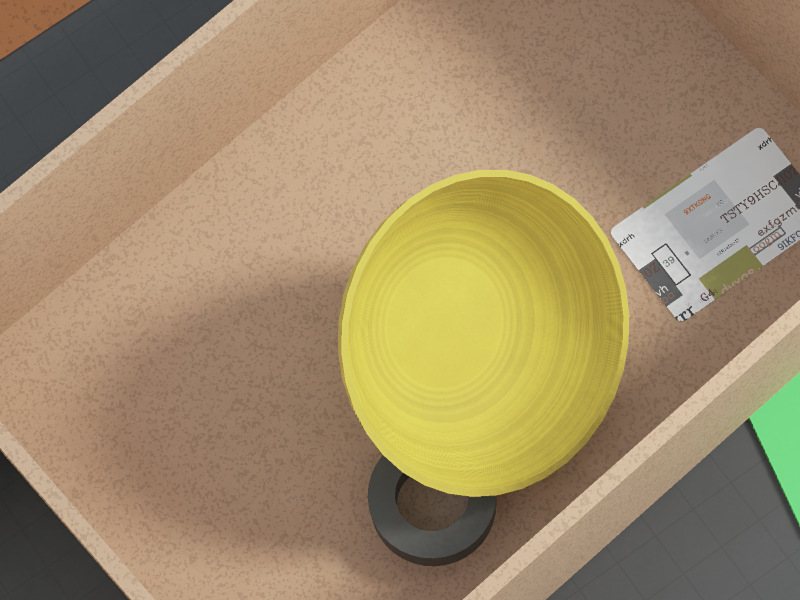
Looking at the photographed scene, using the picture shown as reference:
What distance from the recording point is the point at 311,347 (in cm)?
119.4

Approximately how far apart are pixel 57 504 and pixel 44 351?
6.04 inches

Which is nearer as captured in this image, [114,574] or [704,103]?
[114,574]

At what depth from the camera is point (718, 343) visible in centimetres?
118.6

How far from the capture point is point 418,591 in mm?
1161

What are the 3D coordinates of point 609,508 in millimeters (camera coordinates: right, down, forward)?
(85, 85, 1084)

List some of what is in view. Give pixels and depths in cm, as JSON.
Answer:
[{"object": "card", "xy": [715, 225], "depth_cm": 120.0}]

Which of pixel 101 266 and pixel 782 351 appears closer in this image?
pixel 782 351

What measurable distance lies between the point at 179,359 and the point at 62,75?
15.2 centimetres

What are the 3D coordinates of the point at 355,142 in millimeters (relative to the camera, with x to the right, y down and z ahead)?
(-20, -72, 1220)

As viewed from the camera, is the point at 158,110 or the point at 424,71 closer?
the point at 158,110

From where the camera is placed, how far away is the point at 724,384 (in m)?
1.06

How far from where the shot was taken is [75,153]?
3.613 feet

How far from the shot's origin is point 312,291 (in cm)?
120.1

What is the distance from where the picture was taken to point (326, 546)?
45.98 inches

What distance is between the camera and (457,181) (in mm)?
1110

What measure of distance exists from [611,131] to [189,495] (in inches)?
9.98

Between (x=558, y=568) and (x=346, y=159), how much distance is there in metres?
0.23
